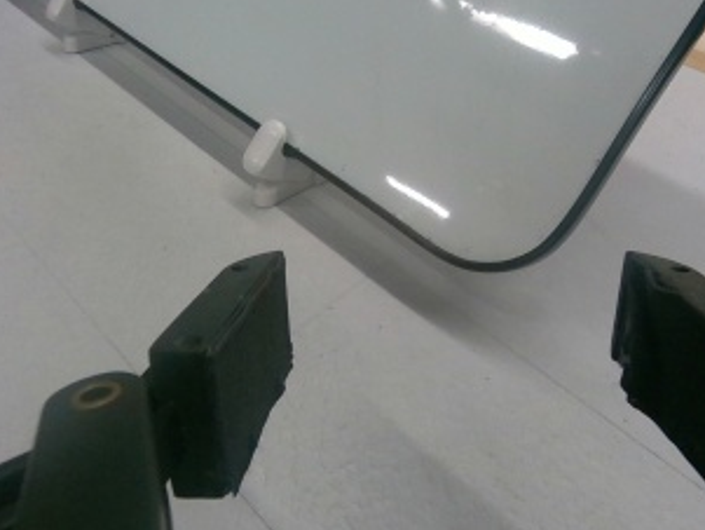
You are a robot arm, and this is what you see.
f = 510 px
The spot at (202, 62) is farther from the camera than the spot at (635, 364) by 138mm.
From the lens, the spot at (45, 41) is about 301mm away.
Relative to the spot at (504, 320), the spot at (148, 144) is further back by 61mm.
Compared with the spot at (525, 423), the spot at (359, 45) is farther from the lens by 30mm.
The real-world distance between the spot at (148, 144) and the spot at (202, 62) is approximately 46mm.
